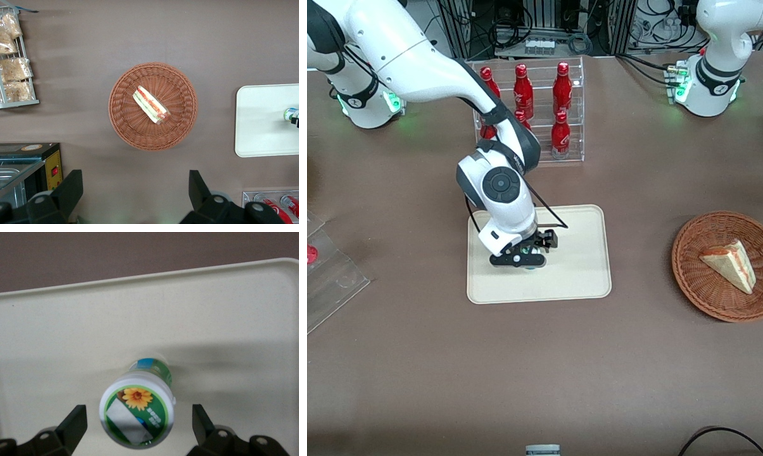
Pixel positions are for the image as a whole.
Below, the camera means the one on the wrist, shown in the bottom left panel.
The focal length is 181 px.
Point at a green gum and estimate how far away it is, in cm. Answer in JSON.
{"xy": [139, 413], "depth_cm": 12.8}
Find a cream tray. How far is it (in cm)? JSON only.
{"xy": [234, 325], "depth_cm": 19.4}
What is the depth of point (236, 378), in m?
0.200
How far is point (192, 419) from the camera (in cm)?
13.6
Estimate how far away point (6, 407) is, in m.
0.233
